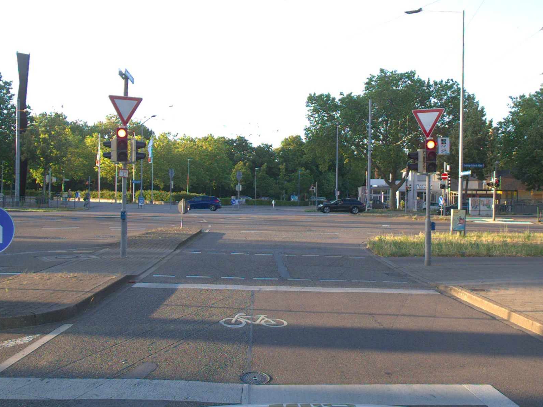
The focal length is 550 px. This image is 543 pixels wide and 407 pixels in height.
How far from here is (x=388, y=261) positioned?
15.2m

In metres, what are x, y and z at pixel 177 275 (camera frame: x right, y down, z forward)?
(-1.98, 1.44, 11.58)

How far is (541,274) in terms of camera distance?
11.6m

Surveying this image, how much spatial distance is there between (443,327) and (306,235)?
658 inches

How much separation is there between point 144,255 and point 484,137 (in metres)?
51.6

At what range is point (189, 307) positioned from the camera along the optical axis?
7988 mm

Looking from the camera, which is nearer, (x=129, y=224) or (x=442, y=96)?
(x=129, y=224)

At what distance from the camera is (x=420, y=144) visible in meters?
73.2

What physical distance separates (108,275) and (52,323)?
3.33m

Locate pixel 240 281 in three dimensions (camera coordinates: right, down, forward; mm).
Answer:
(-603, 1448, 10644)

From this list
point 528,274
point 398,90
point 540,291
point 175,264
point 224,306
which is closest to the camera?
point 224,306

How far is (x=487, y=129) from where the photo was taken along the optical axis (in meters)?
57.6

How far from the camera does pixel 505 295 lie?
8873mm

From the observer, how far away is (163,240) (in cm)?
1766

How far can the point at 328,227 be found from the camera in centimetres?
2868

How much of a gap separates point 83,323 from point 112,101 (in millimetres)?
8108

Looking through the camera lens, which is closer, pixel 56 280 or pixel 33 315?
pixel 33 315

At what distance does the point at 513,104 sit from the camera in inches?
2830

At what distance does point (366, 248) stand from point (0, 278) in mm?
11667

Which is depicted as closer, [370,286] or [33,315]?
[33,315]

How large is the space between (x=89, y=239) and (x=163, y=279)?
1017 centimetres

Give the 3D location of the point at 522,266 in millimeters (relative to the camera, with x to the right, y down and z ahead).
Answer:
(6179, 1474, 13348)

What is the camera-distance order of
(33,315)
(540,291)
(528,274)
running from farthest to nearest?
(528,274)
(540,291)
(33,315)
